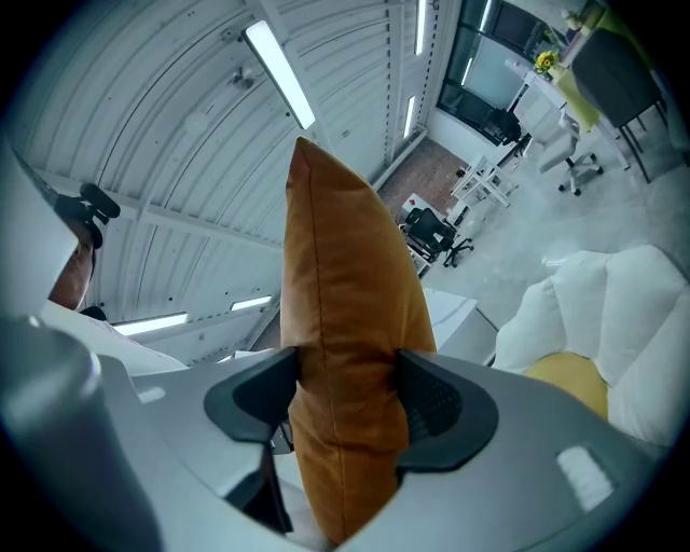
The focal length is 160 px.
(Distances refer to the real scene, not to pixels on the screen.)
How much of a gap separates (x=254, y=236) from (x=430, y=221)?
2.870 metres

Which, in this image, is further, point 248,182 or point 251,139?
point 248,182

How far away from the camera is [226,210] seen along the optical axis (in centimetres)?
180.8

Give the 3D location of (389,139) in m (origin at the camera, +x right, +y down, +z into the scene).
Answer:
(1.122, -3.373, 3.509)

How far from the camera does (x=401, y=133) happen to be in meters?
3.381

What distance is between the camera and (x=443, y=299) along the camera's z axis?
1.151m

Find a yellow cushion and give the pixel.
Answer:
[569,377]

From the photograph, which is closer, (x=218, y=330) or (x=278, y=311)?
(x=218, y=330)

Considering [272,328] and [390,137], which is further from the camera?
[272,328]

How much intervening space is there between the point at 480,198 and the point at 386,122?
111.58 inches

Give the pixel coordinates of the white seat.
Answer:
[603, 297]

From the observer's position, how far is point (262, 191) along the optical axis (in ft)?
6.794

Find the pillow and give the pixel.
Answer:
(345, 313)

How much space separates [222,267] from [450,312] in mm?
3122

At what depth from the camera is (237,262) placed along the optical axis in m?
2.643

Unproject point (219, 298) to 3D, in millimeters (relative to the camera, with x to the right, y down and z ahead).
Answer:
(-2507, 547, 2766)

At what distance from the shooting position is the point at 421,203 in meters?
3.761

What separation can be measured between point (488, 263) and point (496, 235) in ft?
1.816

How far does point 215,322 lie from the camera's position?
9.432 feet

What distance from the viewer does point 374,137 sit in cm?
309.7
